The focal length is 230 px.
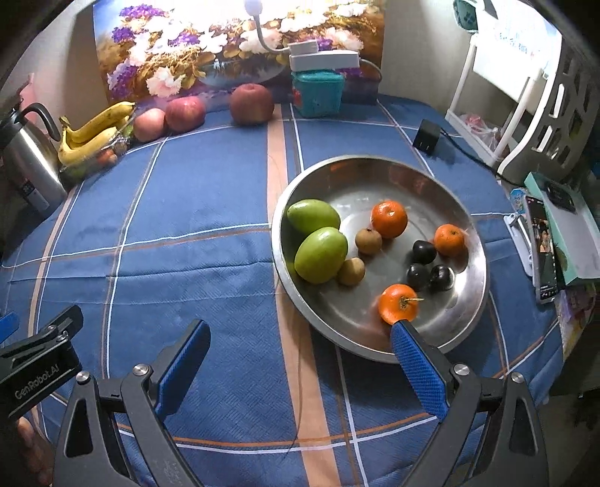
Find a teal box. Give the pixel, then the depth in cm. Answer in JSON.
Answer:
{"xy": [317, 92], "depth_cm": 30.9}

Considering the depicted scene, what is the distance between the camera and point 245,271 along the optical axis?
0.21 meters

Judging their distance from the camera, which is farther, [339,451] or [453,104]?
[453,104]

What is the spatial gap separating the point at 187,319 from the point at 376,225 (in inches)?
8.06

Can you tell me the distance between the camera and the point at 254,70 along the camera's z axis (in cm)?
32.2

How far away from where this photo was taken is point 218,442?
0.14m

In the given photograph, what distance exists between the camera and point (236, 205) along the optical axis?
0.831 ft

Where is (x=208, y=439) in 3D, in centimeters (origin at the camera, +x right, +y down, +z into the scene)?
(-7.6, 15.4, 13.7)

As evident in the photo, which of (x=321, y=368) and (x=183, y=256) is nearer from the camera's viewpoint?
(x=321, y=368)

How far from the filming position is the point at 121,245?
0.23 meters

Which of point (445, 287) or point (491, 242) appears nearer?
point (445, 287)

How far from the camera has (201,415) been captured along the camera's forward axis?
148 mm

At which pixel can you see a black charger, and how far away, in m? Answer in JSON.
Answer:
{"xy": [426, 137], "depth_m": 0.298}

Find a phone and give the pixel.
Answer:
(544,244)

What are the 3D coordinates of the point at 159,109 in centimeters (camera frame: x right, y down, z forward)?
(-26.8, -28.5, 31.2)

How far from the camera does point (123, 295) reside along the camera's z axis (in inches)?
7.78

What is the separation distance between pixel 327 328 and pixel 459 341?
0.12 meters

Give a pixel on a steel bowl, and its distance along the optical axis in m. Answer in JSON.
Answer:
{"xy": [419, 193], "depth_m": 0.255}

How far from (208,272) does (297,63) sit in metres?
0.34

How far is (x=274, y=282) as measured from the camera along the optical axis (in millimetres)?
210

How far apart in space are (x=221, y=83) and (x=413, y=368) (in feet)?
1.64
